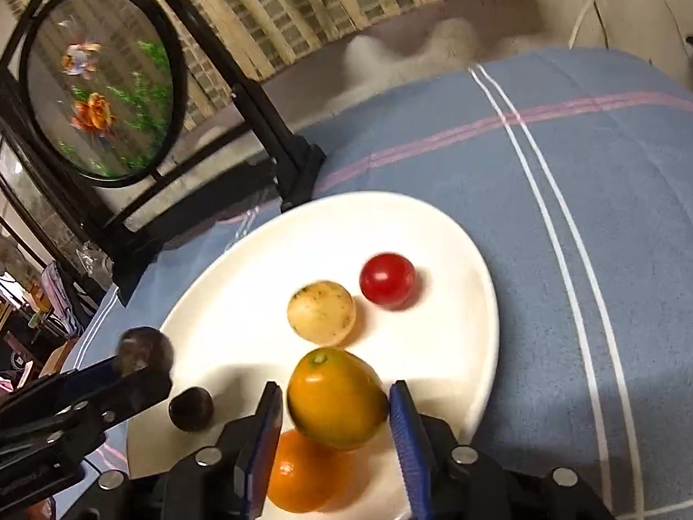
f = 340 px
Question: Is the plate at x=232, y=338 farther from the left or right edge of the photo?
Answer: right

Question: Moving sideways, through which edge could the plate at x=232, y=338 leave the frame after the shorter trip: left or right?
Answer: left

